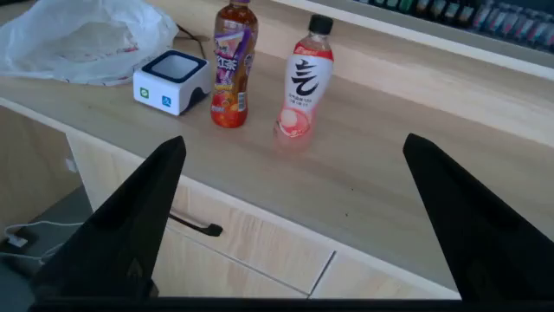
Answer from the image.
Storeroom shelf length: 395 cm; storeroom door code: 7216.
(1) Quick check: how far is the point at [197, 25] from the black-capped pink drink bottle at [301, 82]? (in centimetres) Digits only.
Solution: 56.8
(2) Please tell me the depth of the point at [232, 69] as seen from the camera. (in centimetres) Digits only.
Solution: 43.1
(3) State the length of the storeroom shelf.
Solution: The storeroom shelf is 395 cm long.
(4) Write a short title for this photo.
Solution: Drinks on a wooden counter
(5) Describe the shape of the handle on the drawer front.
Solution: It is a slim, elongated bar.
(6) What's the depth to the point at [182, 250]? (in centimetres) Digits only.
Solution: 54.9
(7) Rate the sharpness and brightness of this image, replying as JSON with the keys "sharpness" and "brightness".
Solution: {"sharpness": "slightly soft", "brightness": "moderate"}
